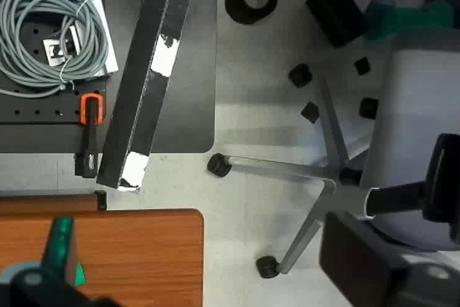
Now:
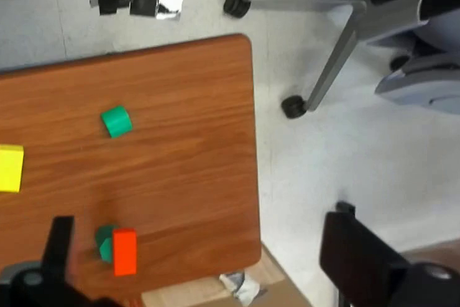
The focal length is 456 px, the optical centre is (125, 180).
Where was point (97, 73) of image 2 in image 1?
hidden
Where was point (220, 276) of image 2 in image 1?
out of view
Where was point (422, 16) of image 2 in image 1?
[368, 212]
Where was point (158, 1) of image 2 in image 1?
[121, 176]
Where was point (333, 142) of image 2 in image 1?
[306, 306]
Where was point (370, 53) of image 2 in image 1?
hidden
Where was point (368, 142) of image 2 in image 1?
out of view
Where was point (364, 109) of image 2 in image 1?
hidden
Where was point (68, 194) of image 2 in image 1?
out of view
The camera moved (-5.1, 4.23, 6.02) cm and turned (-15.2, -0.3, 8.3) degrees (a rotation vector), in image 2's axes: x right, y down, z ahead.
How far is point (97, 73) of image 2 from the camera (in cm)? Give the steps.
Match in image 1: hidden, so can't triangulate
Estimated depth ≈ 55.4 cm
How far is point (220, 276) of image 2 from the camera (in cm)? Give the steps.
Match in image 1: out of view, so can't triangulate
Estimated depth ≈ 70.0 cm
